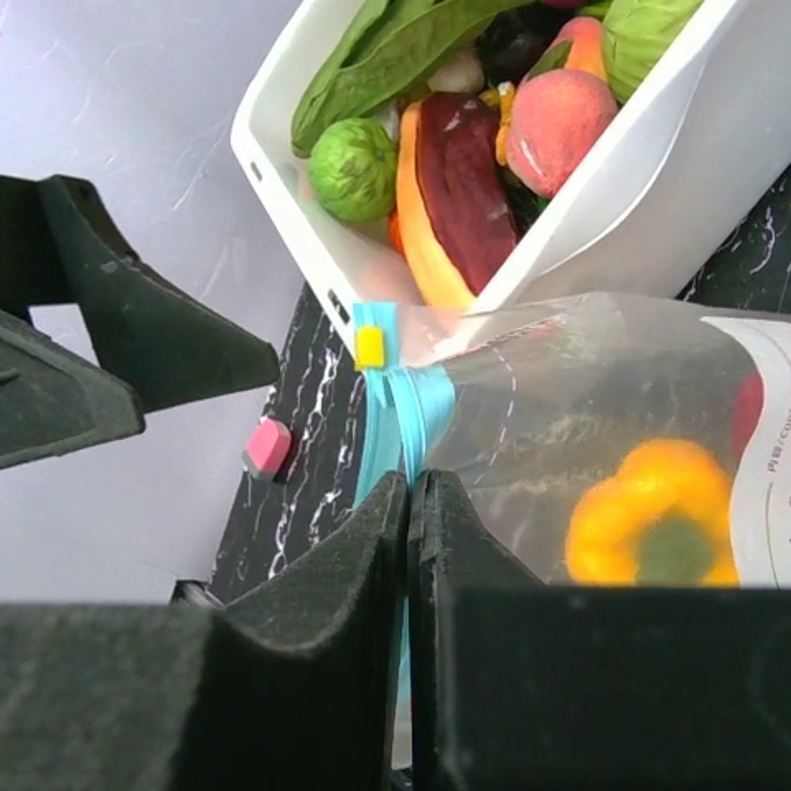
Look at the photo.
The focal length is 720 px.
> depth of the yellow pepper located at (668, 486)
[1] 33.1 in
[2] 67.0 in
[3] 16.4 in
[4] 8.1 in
4
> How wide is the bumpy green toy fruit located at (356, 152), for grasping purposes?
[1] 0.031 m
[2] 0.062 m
2
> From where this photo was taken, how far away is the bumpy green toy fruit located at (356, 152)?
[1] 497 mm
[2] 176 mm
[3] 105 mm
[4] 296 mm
1
